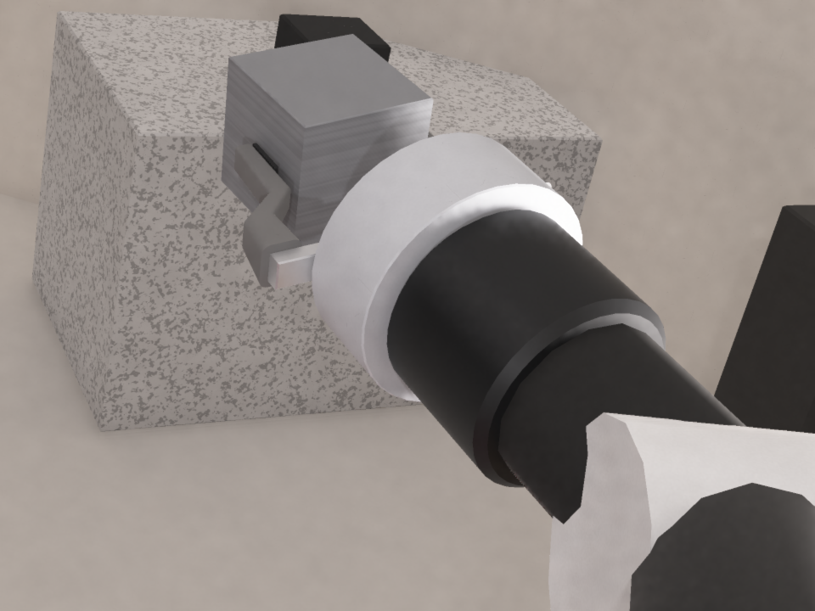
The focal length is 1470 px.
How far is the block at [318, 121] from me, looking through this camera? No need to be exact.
48 centimetres
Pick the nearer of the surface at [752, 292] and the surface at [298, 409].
the surface at [752, 292]
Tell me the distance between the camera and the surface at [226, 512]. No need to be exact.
238 centimetres
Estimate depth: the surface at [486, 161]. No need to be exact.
45 centimetres
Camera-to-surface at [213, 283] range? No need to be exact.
243 centimetres
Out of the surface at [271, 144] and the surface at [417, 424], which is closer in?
the surface at [271, 144]
